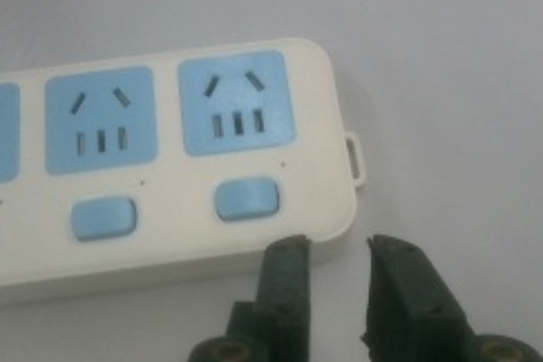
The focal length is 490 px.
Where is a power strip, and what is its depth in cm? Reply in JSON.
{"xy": [103, 175], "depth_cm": 14.4}
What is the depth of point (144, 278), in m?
0.15
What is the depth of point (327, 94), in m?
0.15
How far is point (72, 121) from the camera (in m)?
0.15
